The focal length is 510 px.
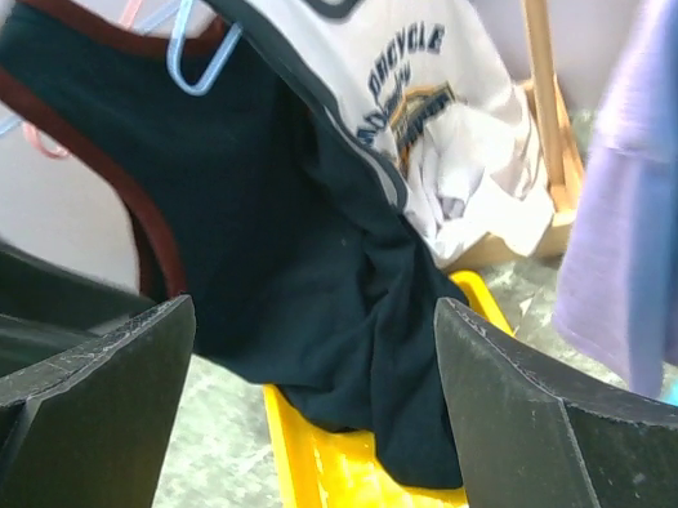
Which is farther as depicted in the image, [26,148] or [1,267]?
[26,148]

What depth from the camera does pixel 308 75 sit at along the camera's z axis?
44.3 cm

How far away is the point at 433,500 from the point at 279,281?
25.3 cm

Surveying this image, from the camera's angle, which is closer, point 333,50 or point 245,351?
point 333,50

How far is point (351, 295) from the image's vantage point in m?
0.51

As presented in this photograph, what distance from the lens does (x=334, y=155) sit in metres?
0.49

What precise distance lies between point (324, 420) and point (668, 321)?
312 mm

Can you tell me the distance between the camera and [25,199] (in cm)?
63.6

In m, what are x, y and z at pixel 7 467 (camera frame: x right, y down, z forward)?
(-0.043, 0.028, 0.065)

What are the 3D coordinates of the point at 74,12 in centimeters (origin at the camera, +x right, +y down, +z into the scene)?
(-18.1, -16.5, 33.8)

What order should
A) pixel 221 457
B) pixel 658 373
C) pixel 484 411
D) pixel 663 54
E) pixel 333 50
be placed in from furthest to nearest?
1. pixel 221 457
2. pixel 333 50
3. pixel 658 373
4. pixel 663 54
5. pixel 484 411

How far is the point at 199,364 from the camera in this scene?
26.15 inches

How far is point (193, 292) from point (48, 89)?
210 millimetres

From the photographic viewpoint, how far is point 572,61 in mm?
608

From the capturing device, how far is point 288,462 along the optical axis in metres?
0.47

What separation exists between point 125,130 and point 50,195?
1.162 feet

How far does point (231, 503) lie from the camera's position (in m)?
0.54

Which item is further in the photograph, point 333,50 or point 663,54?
point 333,50

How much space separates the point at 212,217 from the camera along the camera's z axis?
0.46m

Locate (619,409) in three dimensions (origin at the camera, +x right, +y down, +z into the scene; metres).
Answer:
(0.039, 0.021, 0.070)

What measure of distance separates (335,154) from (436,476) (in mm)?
306

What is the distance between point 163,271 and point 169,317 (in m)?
0.33

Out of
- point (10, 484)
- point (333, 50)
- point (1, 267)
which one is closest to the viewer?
point (10, 484)
